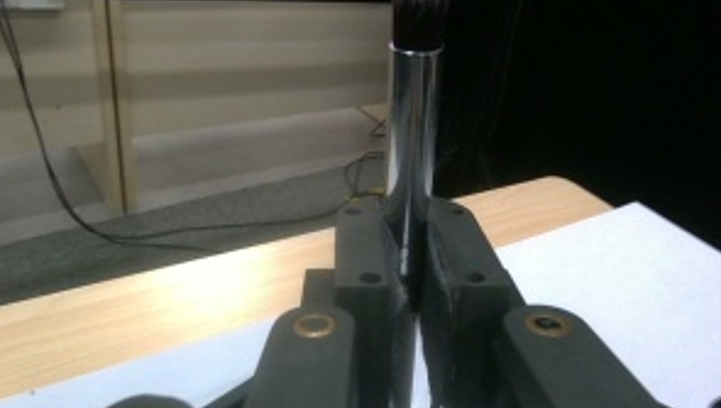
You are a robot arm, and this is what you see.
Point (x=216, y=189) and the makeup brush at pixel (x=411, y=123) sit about 169.7 cm from each other.
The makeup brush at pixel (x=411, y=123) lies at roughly 8.4 cm from the camera.
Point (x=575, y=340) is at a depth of 6.7 cm.
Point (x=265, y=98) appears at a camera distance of 157.6 cm.
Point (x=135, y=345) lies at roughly 35.1 cm from the camera.
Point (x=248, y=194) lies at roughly 171.3 cm from the camera.
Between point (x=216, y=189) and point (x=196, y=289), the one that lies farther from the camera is point (x=216, y=189).
